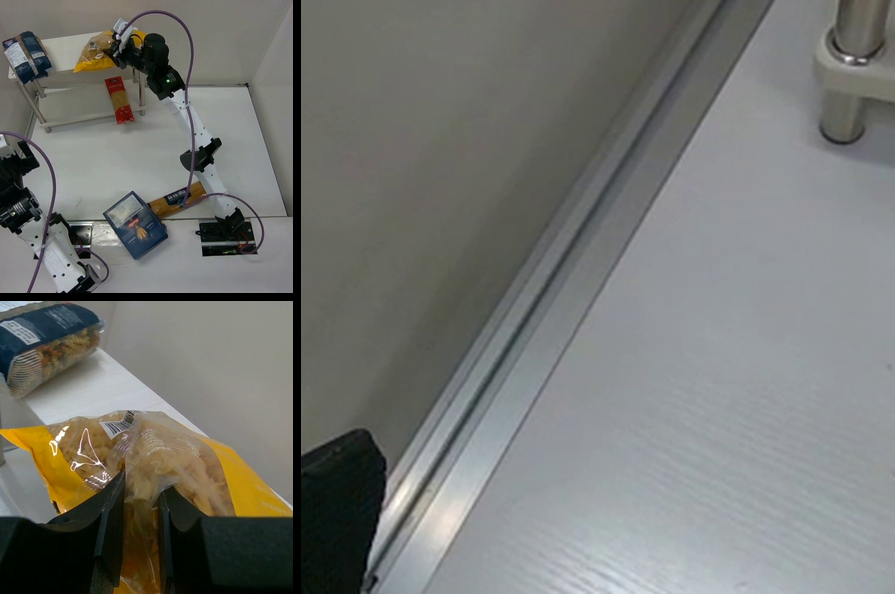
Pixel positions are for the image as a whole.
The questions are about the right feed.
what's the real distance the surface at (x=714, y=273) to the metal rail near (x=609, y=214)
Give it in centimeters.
6.9 centimeters
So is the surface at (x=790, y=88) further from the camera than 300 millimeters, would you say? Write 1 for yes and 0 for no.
1
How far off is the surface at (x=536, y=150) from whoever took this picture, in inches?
20.0 inches
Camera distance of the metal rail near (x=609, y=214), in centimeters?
51.3 centimeters
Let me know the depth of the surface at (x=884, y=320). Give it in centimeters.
46.0 centimeters
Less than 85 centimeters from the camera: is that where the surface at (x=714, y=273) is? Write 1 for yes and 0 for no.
1
